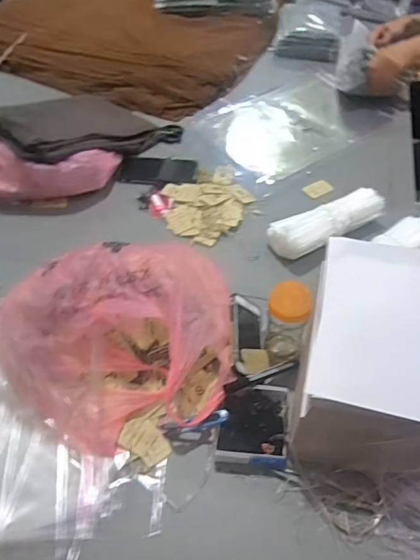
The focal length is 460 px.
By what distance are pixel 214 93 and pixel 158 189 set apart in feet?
1.190

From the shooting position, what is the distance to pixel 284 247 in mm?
856

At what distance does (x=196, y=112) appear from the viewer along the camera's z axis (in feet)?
3.971

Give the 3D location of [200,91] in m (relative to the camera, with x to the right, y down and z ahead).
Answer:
(-0.018, -0.448, 1.204)

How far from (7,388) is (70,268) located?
193 mm

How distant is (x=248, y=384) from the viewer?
66.1cm

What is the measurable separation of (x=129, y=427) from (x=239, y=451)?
159 millimetres

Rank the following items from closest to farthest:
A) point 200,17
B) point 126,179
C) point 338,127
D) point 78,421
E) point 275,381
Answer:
point 78,421 → point 275,381 → point 126,179 → point 338,127 → point 200,17

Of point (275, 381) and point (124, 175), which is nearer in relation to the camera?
point (275, 381)

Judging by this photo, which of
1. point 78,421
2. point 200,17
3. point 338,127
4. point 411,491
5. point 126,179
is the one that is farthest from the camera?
point 200,17

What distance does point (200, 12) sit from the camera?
4.733ft

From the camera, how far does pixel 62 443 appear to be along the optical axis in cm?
63.9

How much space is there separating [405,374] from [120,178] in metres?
0.727

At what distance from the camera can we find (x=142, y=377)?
2.291 ft

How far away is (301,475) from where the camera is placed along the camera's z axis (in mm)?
588

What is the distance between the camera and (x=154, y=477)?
1.986 feet

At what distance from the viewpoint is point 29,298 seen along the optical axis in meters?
0.683

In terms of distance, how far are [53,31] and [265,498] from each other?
1.283 meters

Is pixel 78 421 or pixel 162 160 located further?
pixel 162 160

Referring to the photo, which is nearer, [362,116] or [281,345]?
[281,345]

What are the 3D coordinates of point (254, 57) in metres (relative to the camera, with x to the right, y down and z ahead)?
(0.131, -0.603, 1.367)

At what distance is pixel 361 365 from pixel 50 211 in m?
0.687

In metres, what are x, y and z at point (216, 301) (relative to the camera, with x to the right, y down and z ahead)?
(0.012, 0.034, 0.704)
